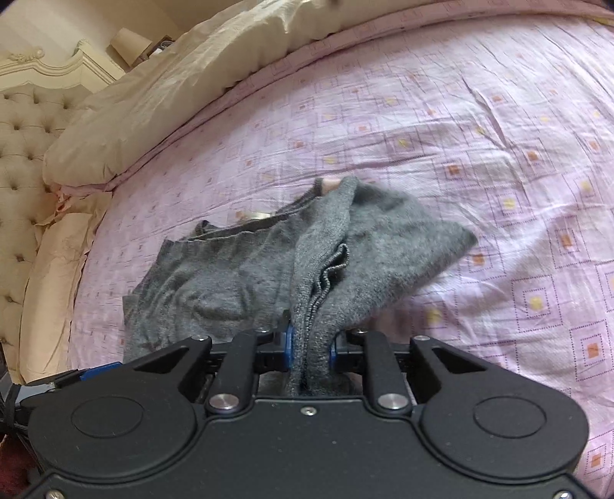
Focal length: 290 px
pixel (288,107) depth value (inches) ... 16.0
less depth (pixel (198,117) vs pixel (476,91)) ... pixel (476,91)
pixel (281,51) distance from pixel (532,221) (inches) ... 19.5
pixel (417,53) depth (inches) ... 12.9
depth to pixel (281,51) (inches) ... 17.3
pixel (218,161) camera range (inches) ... 17.3
